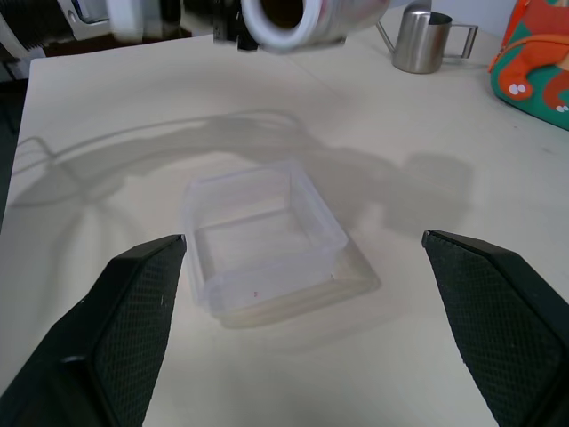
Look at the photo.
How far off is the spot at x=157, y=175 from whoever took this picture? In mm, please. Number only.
348

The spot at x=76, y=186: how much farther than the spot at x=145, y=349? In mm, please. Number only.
267

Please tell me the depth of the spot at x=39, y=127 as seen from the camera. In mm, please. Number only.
418

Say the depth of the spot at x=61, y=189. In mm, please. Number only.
337

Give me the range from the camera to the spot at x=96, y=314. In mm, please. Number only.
61

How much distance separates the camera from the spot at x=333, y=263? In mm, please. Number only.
249

